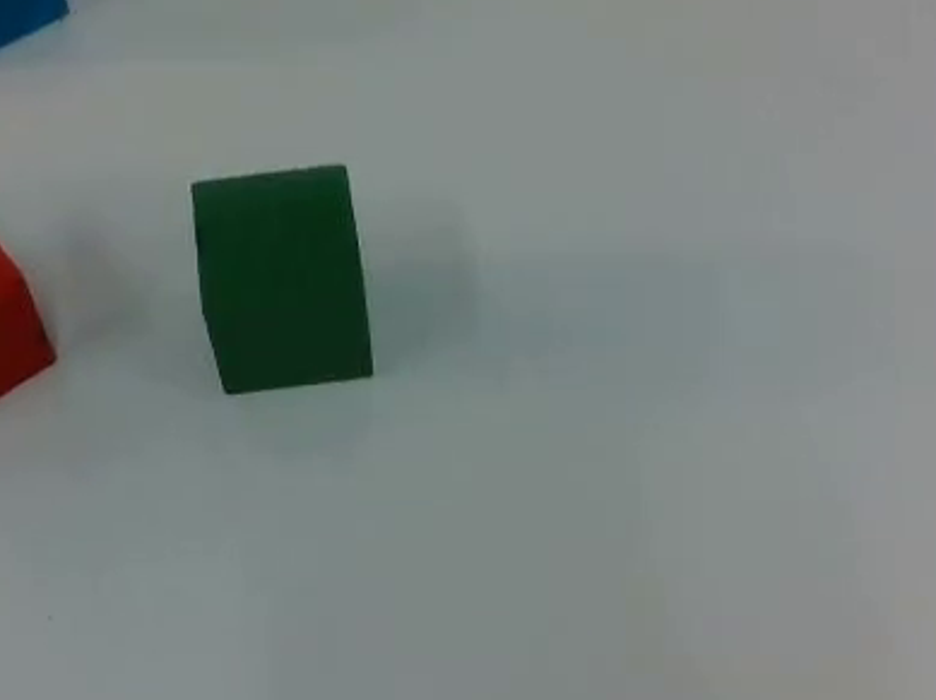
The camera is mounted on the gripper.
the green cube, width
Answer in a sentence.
My estimate is 1.9 in.

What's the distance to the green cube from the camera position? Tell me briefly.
17.2 in.

